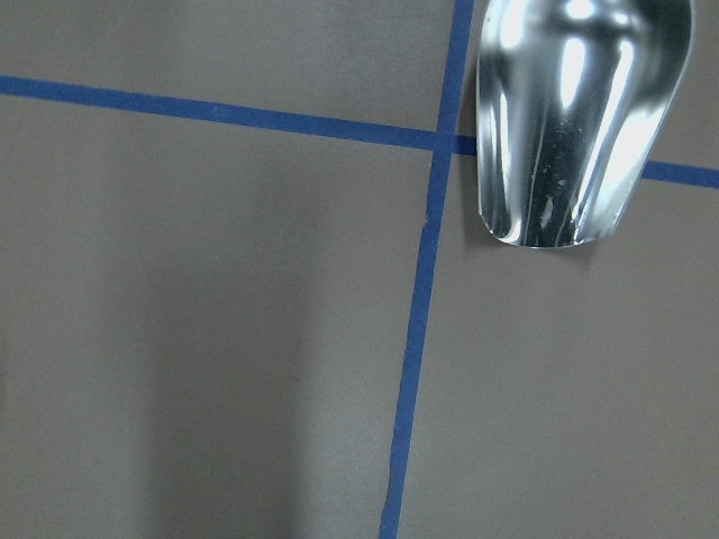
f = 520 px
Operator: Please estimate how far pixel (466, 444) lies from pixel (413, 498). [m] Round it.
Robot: 0.04 metres.
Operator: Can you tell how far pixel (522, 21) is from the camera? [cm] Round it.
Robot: 25 centimetres.
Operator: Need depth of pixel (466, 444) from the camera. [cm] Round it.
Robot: 29 centimetres.
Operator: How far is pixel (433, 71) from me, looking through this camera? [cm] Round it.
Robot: 28 centimetres.
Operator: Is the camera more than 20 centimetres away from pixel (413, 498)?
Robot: Yes.
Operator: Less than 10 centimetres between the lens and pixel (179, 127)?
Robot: No.
